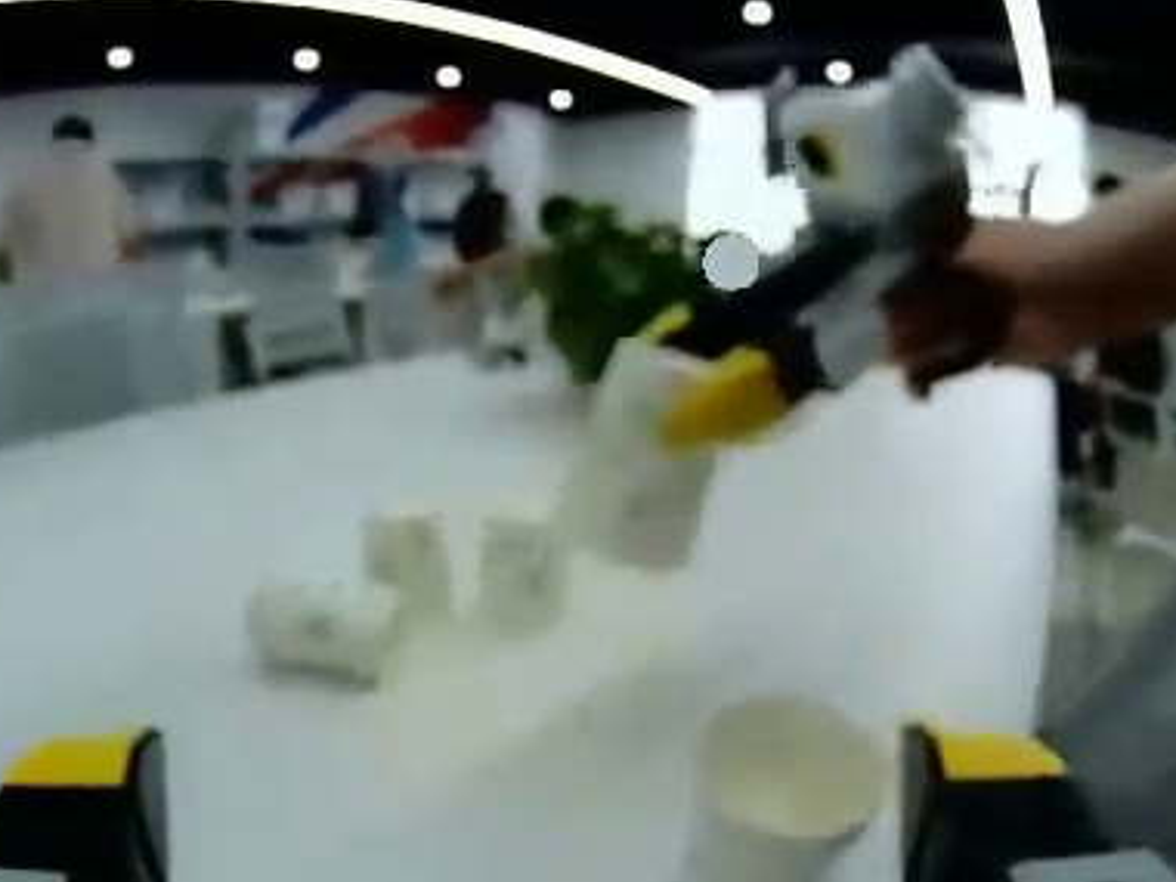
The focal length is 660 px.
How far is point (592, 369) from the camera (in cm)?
86.7
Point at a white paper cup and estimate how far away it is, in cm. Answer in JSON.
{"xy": [790, 775], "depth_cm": 19.3}
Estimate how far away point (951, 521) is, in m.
0.590
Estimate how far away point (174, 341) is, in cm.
104.2
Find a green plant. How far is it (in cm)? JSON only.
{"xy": [611, 273], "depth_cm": 77.5}
